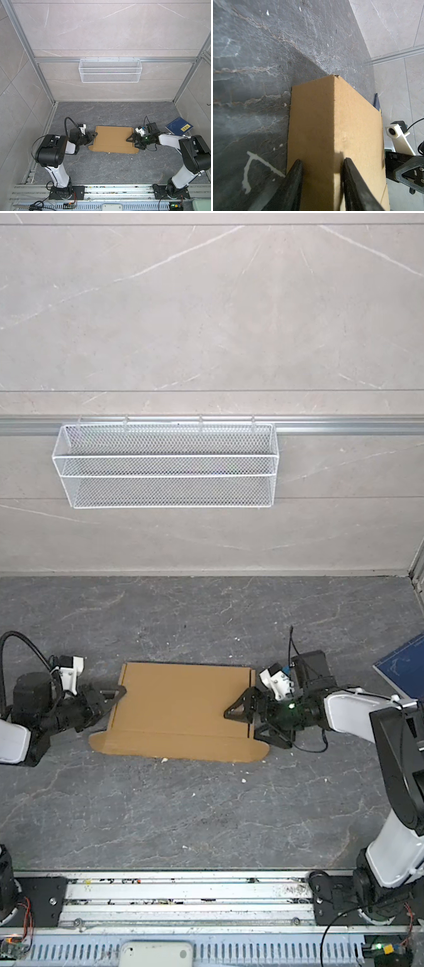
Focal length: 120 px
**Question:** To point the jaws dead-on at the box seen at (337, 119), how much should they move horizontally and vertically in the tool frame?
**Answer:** Right: 12 mm; up: 34 mm

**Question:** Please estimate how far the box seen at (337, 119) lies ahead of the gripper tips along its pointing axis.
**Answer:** 15 mm

